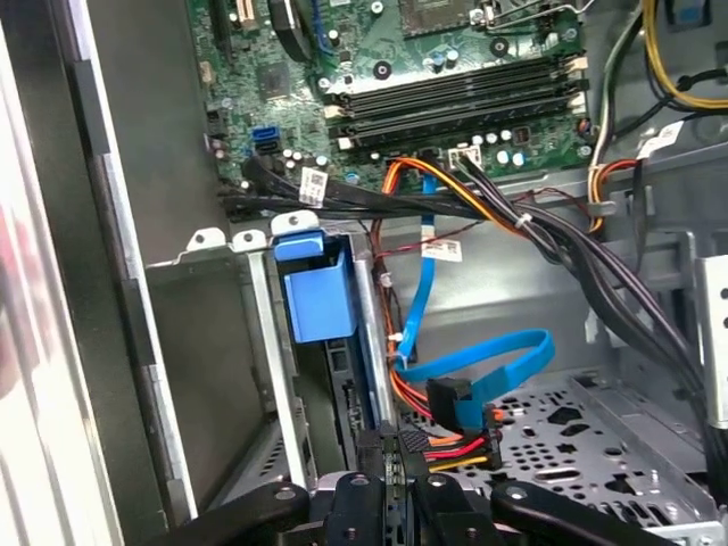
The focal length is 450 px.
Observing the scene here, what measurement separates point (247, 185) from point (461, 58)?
15.9 centimetres

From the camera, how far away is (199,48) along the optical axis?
297 millimetres

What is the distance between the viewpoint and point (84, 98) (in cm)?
15.3

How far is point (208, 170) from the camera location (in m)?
0.29

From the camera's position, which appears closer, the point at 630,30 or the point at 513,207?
the point at 513,207

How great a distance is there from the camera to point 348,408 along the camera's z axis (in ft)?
0.57

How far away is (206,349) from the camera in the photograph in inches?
9.58

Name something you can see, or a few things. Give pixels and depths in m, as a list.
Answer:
- cage (216, 330): 0.264 m
- green board (455, 68): 0.286 m

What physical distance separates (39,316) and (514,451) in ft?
0.75

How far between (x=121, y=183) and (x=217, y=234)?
0.121ft

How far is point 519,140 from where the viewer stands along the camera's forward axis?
0.28m

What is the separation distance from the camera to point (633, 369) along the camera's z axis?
28.5 centimetres

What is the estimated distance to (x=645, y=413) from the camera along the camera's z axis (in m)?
0.25

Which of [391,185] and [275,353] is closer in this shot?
[275,353]

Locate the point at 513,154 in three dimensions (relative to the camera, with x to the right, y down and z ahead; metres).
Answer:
(0.097, -0.079, 0.288)

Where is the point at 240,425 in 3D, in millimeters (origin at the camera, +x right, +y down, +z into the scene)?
(-72, 89, 270)

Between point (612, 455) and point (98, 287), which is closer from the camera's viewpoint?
point (98, 287)

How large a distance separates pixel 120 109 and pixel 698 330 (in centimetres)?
23.8
